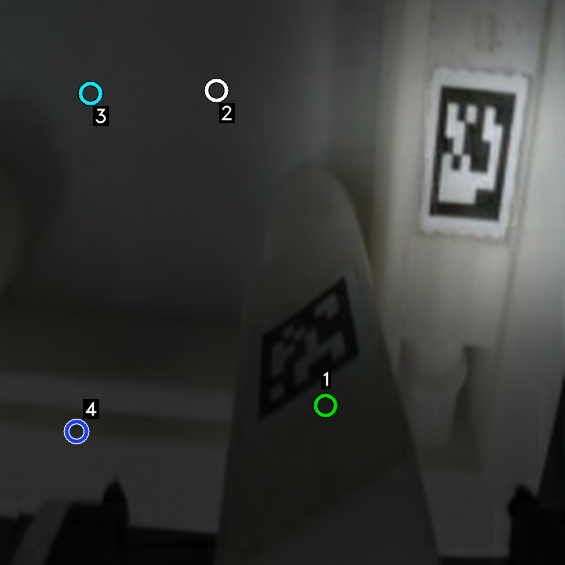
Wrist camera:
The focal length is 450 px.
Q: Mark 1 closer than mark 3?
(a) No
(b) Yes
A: (b) Yes
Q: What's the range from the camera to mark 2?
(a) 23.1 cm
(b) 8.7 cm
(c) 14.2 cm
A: (c) 14.2 cm
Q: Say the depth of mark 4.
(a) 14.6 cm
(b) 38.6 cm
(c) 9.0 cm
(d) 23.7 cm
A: (a) 14.6 cm
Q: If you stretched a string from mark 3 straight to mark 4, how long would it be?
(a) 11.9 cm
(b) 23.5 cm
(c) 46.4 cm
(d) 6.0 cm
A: (d) 6.0 cm
